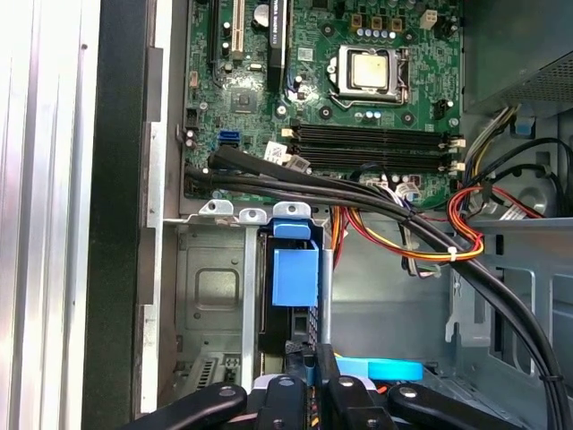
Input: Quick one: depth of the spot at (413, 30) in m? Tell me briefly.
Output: The camera is separated from the spot at (413, 30) by 0.321 metres.
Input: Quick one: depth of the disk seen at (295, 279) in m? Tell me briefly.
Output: The camera is separated from the disk seen at (295, 279) by 0.162 metres.
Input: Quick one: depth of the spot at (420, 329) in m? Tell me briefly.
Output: The camera is separated from the spot at (420, 329) by 0.329 metres.
